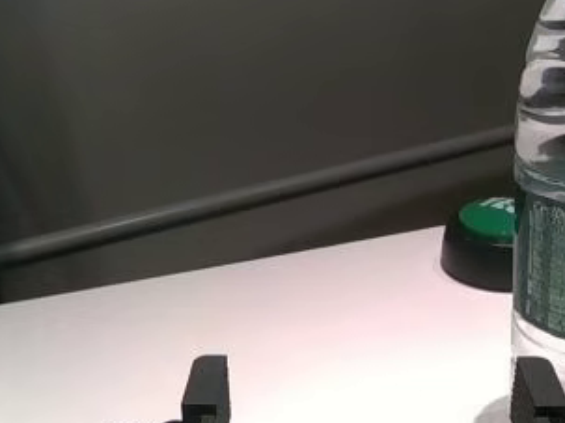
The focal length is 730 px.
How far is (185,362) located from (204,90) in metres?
0.549

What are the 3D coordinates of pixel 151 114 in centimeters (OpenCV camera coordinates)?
(-15.6, -11.7, 88.7)

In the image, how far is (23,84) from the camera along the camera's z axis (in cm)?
83.2

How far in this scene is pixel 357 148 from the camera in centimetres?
100.8

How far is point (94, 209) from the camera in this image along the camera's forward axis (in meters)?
0.904

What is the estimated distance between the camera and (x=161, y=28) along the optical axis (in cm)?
85.8

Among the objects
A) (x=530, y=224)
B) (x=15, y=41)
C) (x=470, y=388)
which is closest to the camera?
(x=530, y=224)

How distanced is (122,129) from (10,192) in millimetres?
147

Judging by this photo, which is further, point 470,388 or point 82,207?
point 82,207

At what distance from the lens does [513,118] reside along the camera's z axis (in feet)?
3.579

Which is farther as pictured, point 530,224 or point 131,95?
point 131,95

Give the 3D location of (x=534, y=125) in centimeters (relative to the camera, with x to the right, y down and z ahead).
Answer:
(9.0, -3.1, 25.4)

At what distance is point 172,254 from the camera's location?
961 millimetres

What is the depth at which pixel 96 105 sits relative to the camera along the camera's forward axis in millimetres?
863

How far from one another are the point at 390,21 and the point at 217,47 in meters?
0.243

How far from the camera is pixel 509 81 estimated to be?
1.067 meters

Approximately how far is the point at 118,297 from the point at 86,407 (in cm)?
11.9

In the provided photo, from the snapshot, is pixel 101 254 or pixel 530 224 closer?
pixel 530 224

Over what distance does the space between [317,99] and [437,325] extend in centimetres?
58.8

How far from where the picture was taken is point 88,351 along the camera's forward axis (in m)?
0.424

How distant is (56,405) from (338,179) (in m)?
0.499

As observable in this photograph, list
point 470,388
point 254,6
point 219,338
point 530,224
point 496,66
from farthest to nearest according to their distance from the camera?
point 496,66
point 254,6
point 219,338
point 470,388
point 530,224

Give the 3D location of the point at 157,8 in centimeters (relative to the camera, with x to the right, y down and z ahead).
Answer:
(-14.4, -23.6, 84.8)
